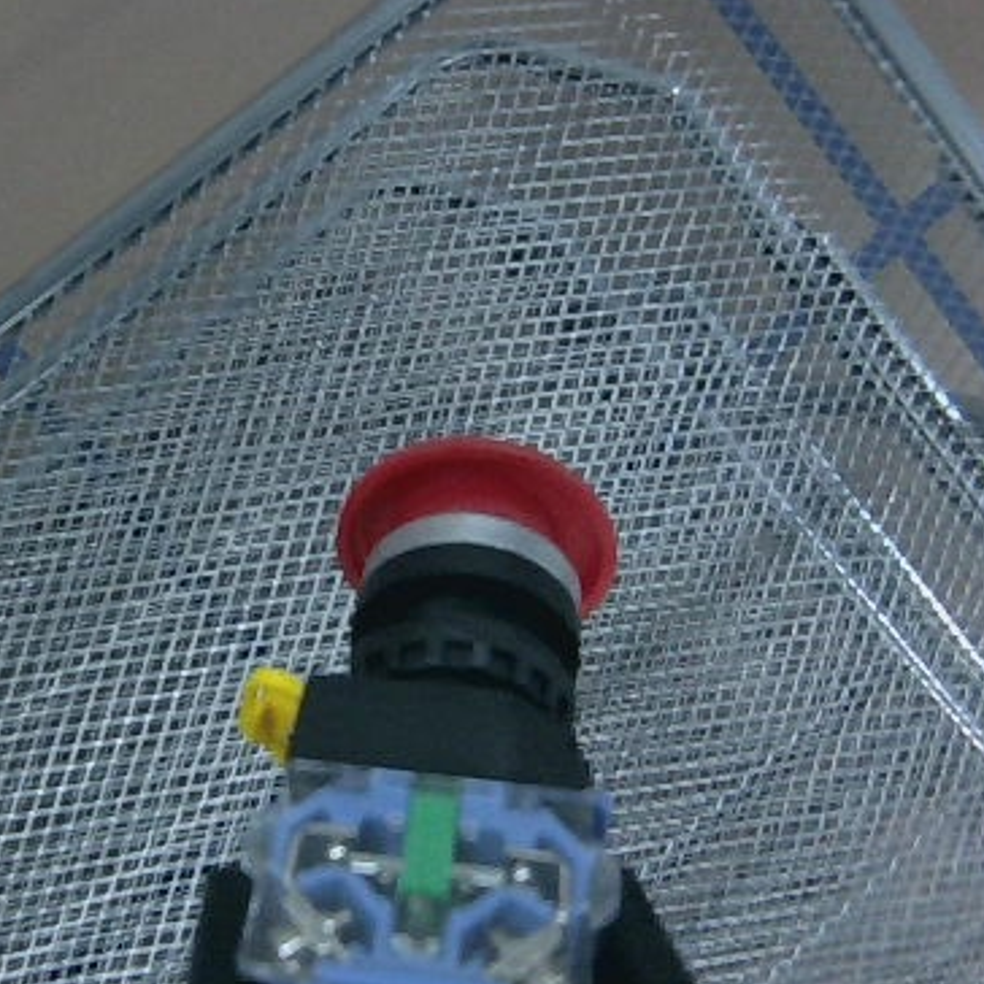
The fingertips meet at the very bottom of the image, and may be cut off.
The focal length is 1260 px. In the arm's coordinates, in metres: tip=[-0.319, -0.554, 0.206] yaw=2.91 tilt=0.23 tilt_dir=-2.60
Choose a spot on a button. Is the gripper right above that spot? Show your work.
Button: at (463, 652)
Spot straight below the gripper: (419, 941)
Gap right in the picture ≈ 0.006 m
Gap up in the picture ≈ 0.036 m
Picture right, in the arm's axes = (cos(yaw), sin(yaw)) = (cos(2.91), sin(2.91)) = (-0.973, 0.230)
Picture up, in the arm's axes = (-sin(yaw), cos(yaw)) = (-0.230, -0.973)
Move = gap right × picture right + gap up × picture up = 0.006 × (-0.973, 0.230) + 0.036 × (-0.230, -0.973) = (-0.014, -0.034) m
New position = tip + move = (-0.319, -0.554) + (-0.014, -0.034) = (-0.333, -0.588) m
Distance to move = √((-0.014)² + (-0.034)²) = 0.037 m
Lined up (within 0.02 m)? 0.037 ≥ 0.02, so no
